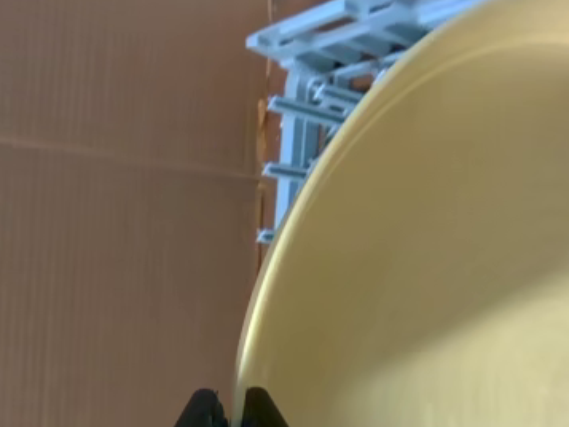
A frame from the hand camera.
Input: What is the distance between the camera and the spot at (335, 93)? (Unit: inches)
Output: 15.1 in
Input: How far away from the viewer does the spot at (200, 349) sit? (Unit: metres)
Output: 0.510 m
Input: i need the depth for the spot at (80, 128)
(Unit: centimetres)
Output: 43.9 cm
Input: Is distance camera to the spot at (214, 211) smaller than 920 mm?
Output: yes
